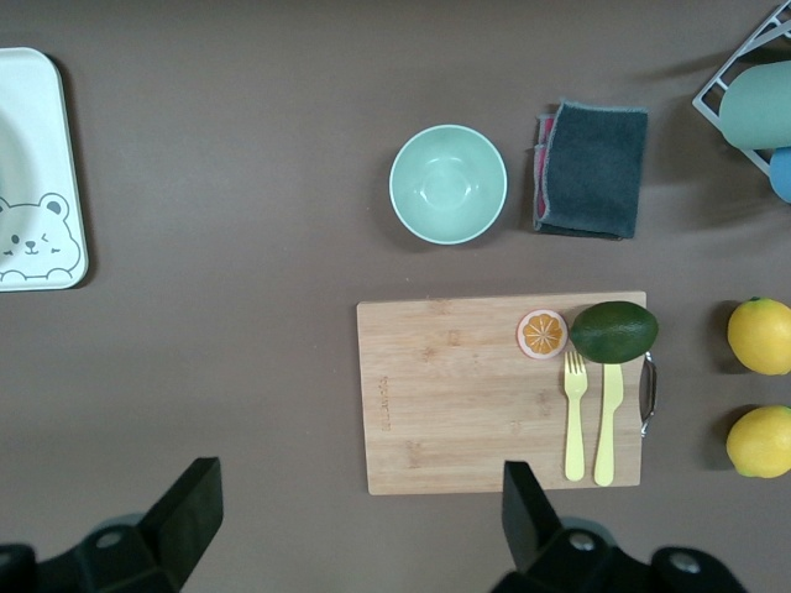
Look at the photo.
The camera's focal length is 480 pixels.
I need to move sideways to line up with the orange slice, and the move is 18 cm right.
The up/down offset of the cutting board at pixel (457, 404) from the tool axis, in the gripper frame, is 11 cm down.
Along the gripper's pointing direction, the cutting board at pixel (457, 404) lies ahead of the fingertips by 39 cm.
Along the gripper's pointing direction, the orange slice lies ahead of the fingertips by 38 cm.
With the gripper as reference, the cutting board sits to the right.
